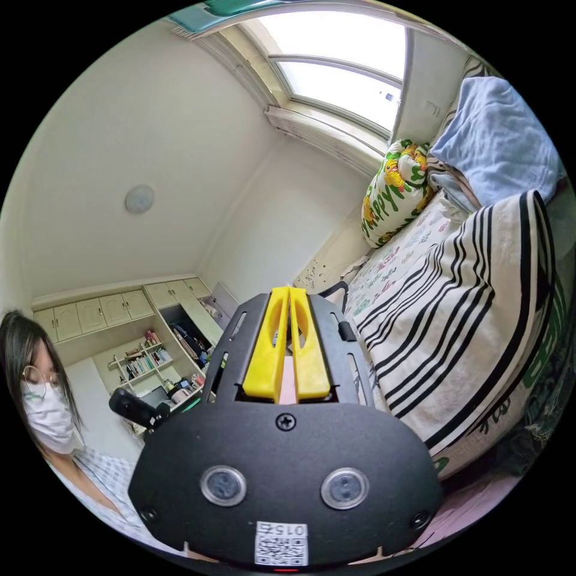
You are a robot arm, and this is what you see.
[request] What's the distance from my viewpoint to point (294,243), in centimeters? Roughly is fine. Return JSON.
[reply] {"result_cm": 273}
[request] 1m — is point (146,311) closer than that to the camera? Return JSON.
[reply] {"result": false}
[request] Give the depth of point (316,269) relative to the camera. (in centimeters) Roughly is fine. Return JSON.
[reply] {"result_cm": 267}
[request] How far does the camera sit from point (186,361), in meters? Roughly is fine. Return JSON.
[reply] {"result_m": 2.26}
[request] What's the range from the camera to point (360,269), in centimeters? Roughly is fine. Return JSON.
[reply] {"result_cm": 199}
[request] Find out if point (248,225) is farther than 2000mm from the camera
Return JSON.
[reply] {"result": true}
